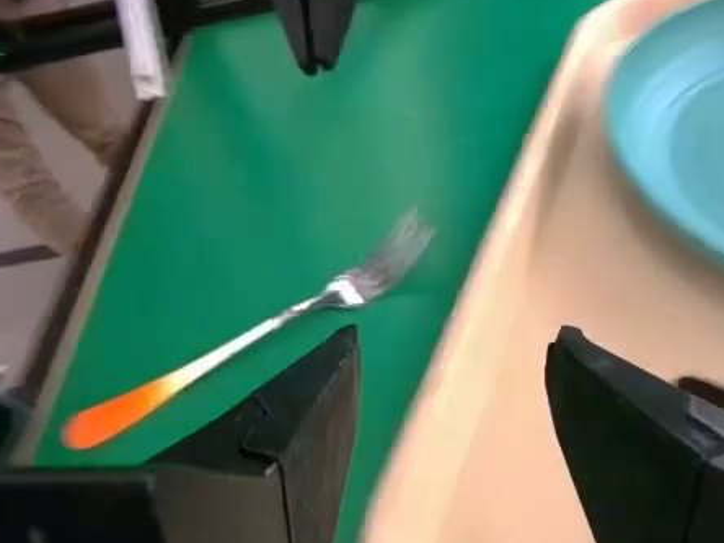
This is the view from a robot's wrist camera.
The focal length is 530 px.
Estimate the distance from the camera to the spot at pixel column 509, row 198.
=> 10.3 in
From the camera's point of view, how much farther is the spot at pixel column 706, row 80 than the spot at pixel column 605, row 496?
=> 7.9 in
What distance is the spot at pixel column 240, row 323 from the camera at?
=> 11.4 in
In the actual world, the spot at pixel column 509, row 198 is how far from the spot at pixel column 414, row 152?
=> 3.7 in
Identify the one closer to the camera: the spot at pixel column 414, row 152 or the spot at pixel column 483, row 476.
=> The spot at pixel column 483, row 476
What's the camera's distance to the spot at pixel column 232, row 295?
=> 11.9 in
